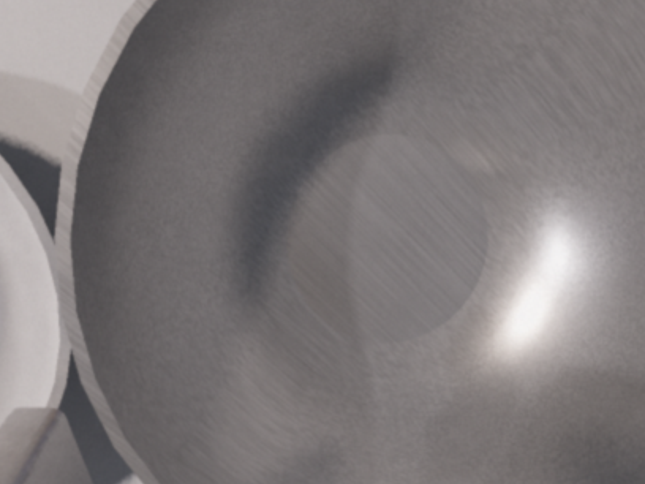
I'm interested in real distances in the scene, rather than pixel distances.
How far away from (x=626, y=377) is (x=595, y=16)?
11.2cm

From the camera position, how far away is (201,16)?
0.502ft

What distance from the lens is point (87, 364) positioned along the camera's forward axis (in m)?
0.134

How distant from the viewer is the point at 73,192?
0.432 ft

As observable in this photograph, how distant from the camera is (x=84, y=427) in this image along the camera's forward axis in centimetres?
20.7

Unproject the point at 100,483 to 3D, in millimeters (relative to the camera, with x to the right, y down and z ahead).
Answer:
(-78, 85, 209)

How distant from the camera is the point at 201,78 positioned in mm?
168

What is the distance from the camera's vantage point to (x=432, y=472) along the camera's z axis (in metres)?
0.192

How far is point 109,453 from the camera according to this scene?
20.9 cm

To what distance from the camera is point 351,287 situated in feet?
0.700

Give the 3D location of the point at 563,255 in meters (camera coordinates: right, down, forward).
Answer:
(0.088, 0.005, 0.211)

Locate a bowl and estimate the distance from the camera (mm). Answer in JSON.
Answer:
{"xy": [414, 239], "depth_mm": 216}

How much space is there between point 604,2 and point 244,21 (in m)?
0.100
